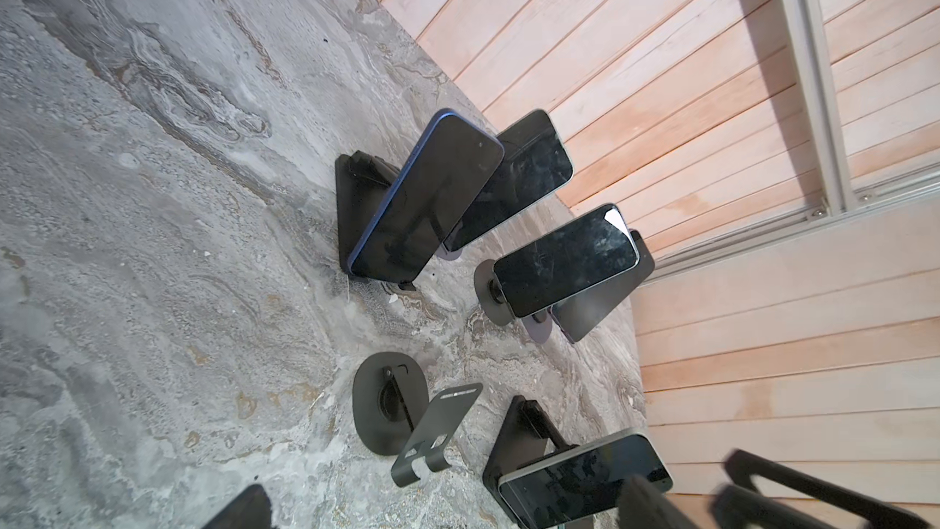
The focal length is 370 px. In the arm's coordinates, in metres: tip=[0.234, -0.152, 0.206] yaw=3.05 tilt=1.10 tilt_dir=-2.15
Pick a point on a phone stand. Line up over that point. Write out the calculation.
Phone stand: pixel (387, 384)
Spot straight below the gripper: (220, 490)
Offset right in the picture ≈ 0.116 m
Offset up in the picture ≈ 0.076 m
Picture right, in the arm's axes = (cos(yaw), sin(yaw)) = (cos(3.05), sin(3.05)) = (-0.996, 0.091)
Picture up, in the arm's axes = (-sin(yaw), cos(yaw)) = (-0.091, -0.996)
Move = offset right × picture right + offset up × picture up = 0.116 × (-0.996, 0.091) + 0.076 × (-0.091, -0.996) = (-0.122, -0.065) m
New position = tip + move = (0.234, -0.152) + (-0.122, -0.065) = (0.112, -0.217) m
Distance to move = √((-0.122)² + (-0.065)²) = 0.138 m
Lined up before moving (within 0.02 m)? 0.138 ≥ 0.02, so no
